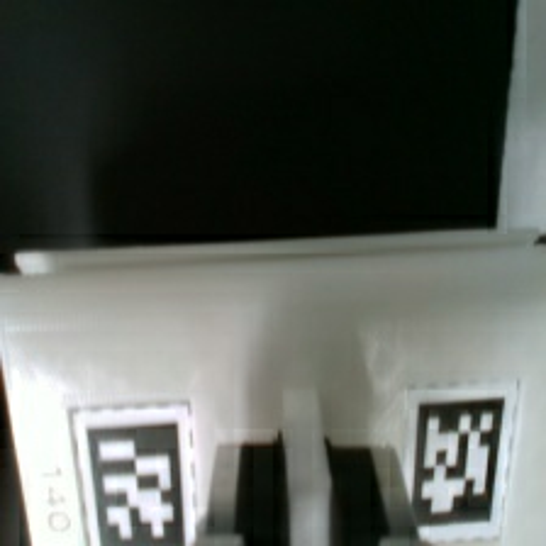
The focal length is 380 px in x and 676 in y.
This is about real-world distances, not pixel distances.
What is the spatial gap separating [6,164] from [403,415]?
0.120 metres

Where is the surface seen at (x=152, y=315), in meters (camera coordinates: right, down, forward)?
(-0.025, 0.005, 0.076)

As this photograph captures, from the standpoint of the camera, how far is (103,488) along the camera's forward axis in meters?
0.082

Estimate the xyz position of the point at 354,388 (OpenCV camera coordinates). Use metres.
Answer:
(0.016, 0.014, 0.081)

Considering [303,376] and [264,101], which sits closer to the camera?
[303,376]

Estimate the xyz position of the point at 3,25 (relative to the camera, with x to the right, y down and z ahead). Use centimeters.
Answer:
(-7.8, -3.9, 10.9)

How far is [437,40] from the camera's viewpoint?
0.382ft

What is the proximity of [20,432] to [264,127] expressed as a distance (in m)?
0.077

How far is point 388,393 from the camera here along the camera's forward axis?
0.266 ft

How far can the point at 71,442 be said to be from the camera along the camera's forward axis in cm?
8.0

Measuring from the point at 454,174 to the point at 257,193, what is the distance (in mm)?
64

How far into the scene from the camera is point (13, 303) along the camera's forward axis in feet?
0.246

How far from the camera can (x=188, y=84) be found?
0.379ft

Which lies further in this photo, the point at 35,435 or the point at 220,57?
the point at 220,57

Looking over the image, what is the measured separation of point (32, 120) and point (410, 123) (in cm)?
11.5

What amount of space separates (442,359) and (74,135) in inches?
4.23

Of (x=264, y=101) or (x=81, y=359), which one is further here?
(x=264, y=101)

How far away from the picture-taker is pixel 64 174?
119 mm

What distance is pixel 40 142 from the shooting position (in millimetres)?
117

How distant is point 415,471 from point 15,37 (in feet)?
0.410

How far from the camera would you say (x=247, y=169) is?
0.398ft
